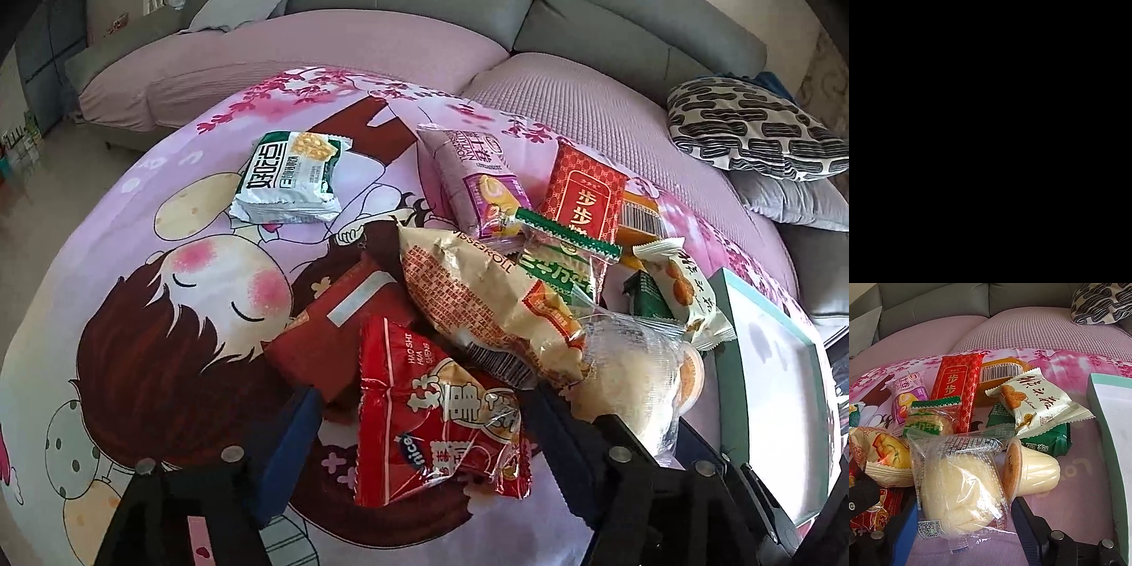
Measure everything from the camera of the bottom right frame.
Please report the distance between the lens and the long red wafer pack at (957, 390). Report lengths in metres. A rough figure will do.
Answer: approximately 0.19 metres
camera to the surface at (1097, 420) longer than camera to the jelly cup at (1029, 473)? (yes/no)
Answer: yes
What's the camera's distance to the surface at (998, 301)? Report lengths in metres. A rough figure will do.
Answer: approximately 0.76 metres
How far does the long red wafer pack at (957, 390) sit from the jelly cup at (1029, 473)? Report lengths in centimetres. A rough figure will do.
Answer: approximately 12 centimetres
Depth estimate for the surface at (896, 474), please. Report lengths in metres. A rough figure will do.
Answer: approximately 0.12 metres
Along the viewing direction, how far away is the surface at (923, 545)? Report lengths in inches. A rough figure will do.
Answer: approximately 4 inches
